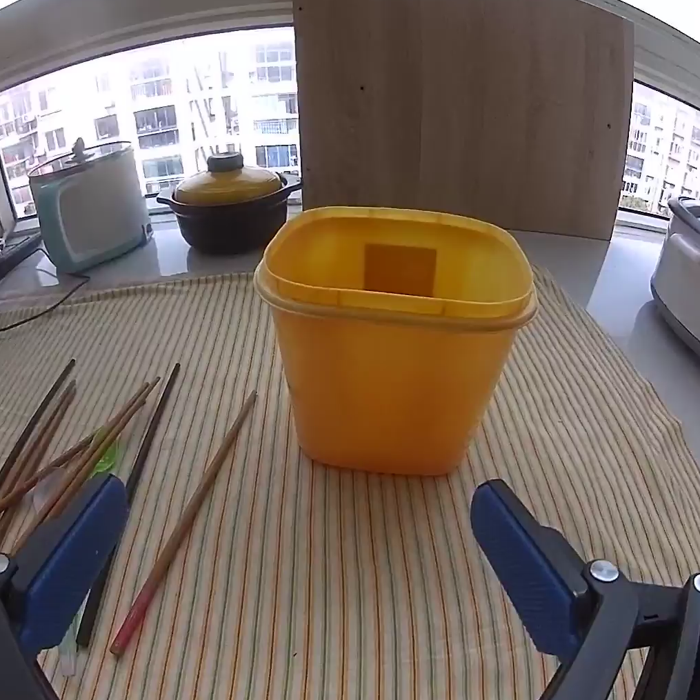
- Ignore everything else; how wide is the yellow tub? No need to be exact.
- About 115mm
- Can u tell how long the yellow tub is
No need to be exact.
- About 171mm
- How far off is the striped cloth from whoever took this picture? No need to be exact.
- About 198mm
